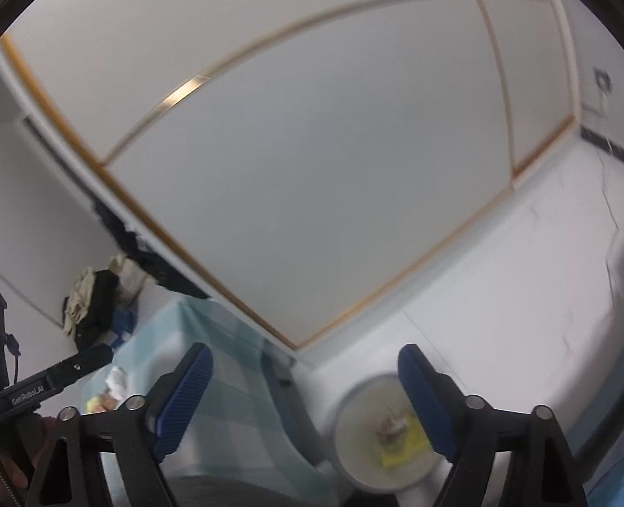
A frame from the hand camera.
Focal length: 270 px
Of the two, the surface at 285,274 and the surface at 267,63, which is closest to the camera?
The surface at 267,63
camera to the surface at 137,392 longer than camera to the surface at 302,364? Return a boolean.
False
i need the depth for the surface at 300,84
About 0.313 m
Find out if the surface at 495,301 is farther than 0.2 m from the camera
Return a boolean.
True
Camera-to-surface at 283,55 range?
About 0.281 m
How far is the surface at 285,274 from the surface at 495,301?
About 0.523 m
